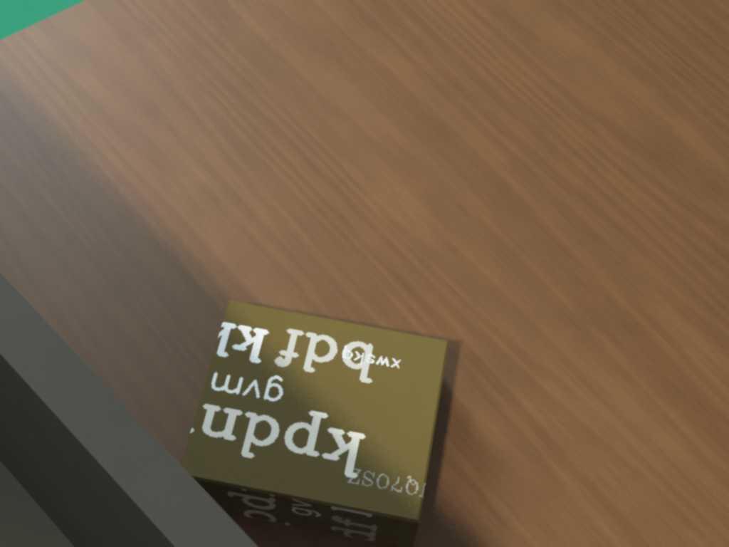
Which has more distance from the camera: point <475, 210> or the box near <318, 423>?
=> point <475, 210>
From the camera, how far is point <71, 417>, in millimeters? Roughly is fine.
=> 234
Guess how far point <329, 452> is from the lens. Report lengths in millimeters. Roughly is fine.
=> 386
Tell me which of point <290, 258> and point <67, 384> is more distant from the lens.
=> point <290, 258>
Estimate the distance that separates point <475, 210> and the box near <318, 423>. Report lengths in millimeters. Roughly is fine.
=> 132
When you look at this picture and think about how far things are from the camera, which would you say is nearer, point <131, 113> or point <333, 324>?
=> point <333, 324>
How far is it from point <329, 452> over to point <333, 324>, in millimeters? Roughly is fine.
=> 50
